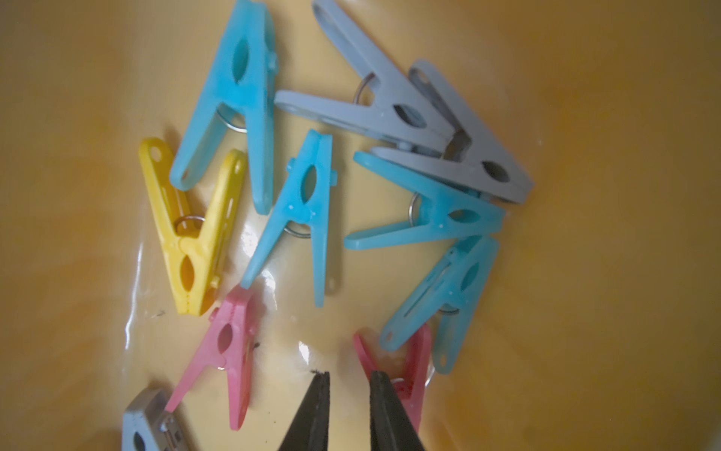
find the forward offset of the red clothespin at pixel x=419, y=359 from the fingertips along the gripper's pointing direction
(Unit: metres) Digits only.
0.010
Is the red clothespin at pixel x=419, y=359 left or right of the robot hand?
right
